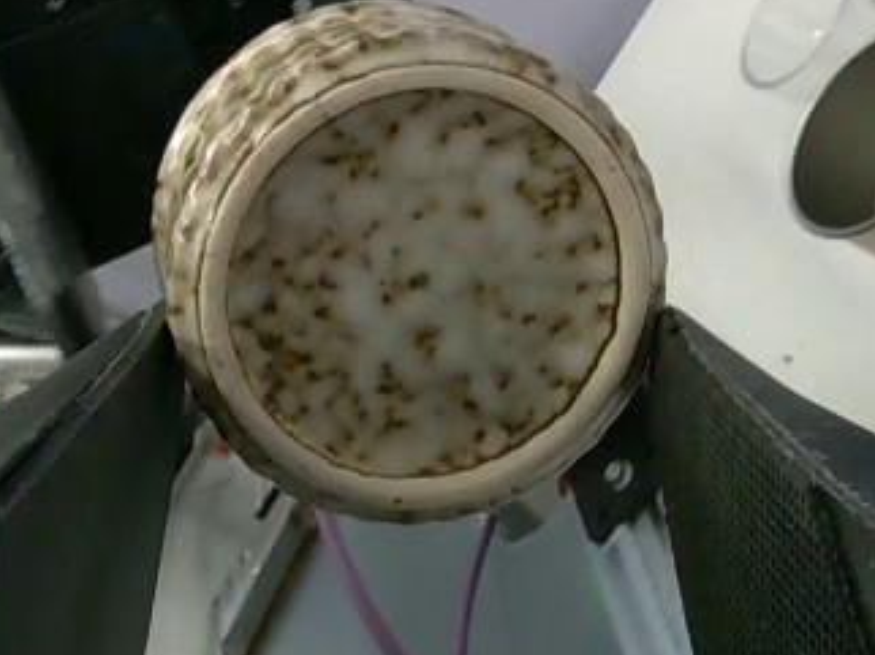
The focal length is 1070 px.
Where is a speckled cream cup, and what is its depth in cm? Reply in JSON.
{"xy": [411, 251], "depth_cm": 13.4}
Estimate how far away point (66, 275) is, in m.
0.183
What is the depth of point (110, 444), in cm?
10.7
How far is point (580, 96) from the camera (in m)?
0.134
